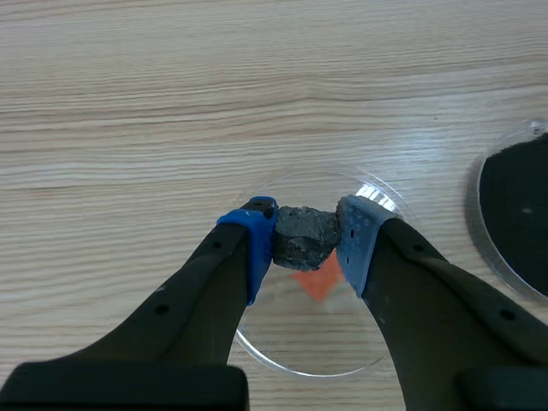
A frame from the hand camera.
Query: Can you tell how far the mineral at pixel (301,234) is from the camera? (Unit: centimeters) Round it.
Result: 14 cm
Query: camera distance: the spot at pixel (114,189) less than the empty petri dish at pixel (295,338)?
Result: no
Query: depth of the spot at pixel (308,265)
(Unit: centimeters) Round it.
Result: 14 cm
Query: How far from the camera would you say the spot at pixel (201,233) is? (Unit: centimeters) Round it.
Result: 16 cm
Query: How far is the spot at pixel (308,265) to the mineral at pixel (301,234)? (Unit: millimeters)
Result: 15 mm
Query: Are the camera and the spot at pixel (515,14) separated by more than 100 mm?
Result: yes
